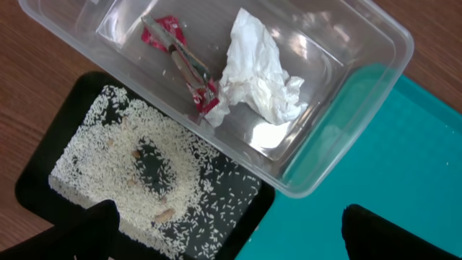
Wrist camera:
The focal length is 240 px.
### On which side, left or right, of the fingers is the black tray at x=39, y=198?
left

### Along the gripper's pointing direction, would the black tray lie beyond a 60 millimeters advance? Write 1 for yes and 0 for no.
1

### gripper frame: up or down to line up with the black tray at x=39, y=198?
down

